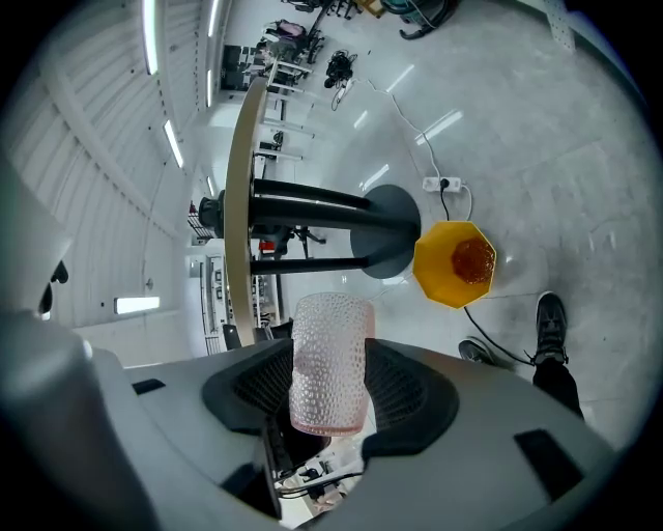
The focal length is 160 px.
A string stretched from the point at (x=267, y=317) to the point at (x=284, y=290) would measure 1.124 meters.
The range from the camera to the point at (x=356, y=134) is 1.035 meters.
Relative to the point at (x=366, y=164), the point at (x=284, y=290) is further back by 2.523 meters.
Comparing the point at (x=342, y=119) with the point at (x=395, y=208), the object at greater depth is the point at (x=342, y=119).
